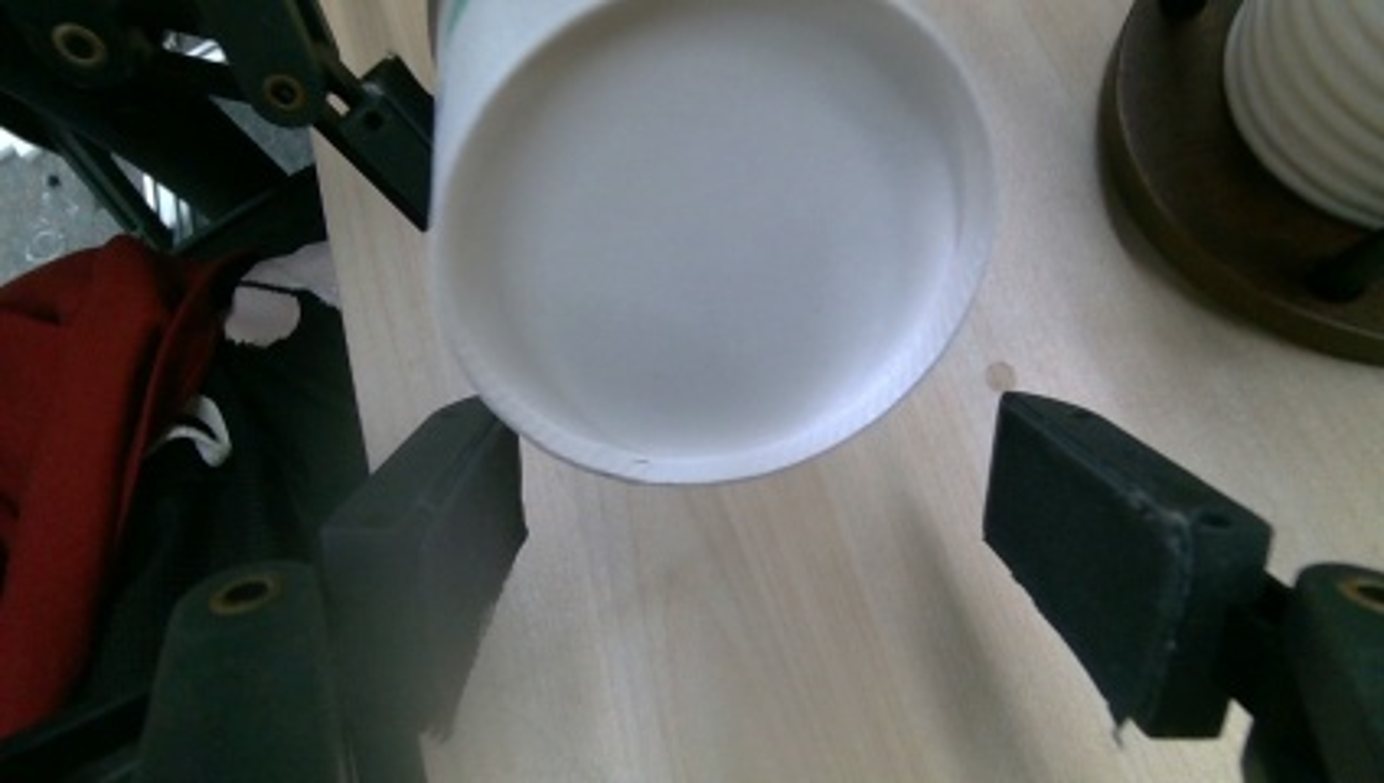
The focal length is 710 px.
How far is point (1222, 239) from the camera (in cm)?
13.2
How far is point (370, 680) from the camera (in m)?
0.063
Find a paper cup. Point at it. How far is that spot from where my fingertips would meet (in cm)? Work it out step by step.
Where the fingertips would meet: at (746, 432), depth ≈ 11.2 cm
Paper cup: at (713, 177), depth ≈ 6.6 cm
Forward = object depth - fingertip depth = 6.6 - 11.2 = -4.6 cm
Right of the fingertips ≈ -0.7 cm
Down from the fingertips ≈ -2.6 cm
Straight-line distance = √(forward² + right² + down²) = √((-4.6)² + (-0.7)² + (-2.6)²) = 5.3 cm
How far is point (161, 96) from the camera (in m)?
0.382
